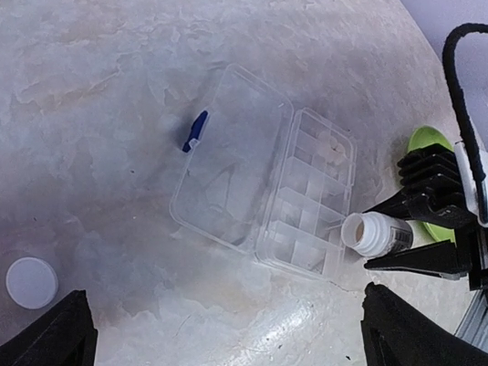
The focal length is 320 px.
(1) Between the white bottle near (373, 234) and the image centre, which has the smaller pixel x-coordinate, the centre or the object?
[A] the centre
[B] the object
Solution: [A]
(2) If I drag the white bottle near (373, 234) straight away from the white cap near (31, 277), which way does it move in the image, left or right?
[A] right
[B] left
Solution: [A]
(3) Are both of these false from the camera's view: 'the white cap near (31, 277) is right of the gripper' and 'the gripper is left of the white cap near (31, 277)'?
[A] no
[B] yes
Solution: [B]
